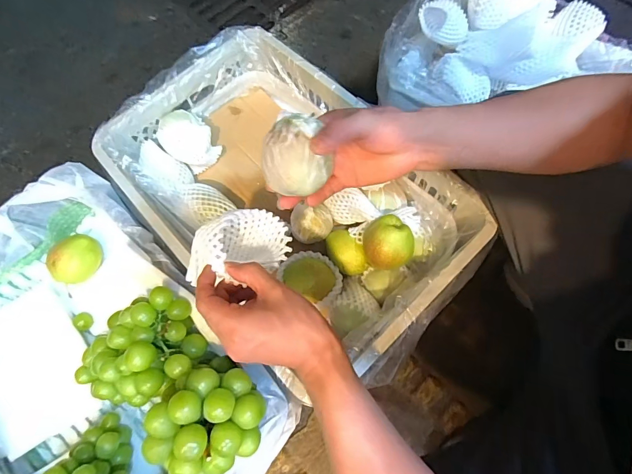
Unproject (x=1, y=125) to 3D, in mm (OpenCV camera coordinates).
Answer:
(-1017, -361, 1142)

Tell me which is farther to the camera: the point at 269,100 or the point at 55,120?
the point at 55,120

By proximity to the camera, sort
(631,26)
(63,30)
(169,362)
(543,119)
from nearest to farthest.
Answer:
(543,119), (169,362), (631,26), (63,30)

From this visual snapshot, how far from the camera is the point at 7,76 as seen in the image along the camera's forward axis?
3.975ft

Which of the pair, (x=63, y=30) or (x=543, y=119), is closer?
(x=543, y=119)

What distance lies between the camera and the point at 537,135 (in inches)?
13.84

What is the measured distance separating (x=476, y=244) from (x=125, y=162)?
0.538 meters

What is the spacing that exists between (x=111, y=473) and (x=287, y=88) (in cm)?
64.6

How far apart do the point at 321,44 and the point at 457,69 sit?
75.5 cm

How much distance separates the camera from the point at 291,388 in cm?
41.5

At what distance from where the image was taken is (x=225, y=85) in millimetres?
681

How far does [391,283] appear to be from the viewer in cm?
54.3

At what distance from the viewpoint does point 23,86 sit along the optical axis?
119.5cm

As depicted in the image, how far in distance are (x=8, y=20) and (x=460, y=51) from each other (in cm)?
157.4

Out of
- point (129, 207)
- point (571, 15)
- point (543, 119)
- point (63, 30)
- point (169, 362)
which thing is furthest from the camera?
point (63, 30)

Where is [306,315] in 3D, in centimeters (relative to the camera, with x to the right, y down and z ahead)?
(-0.9, 7.0, 31.6)

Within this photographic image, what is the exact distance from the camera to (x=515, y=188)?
452mm

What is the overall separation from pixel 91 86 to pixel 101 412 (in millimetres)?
1088

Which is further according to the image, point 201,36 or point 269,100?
point 201,36

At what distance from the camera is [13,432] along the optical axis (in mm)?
479

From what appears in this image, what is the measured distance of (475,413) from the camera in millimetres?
646

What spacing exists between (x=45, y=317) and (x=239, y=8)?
1224 millimetres

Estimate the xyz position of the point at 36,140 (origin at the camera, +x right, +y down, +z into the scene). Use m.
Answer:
(-0.847, -0.294, 1.070)
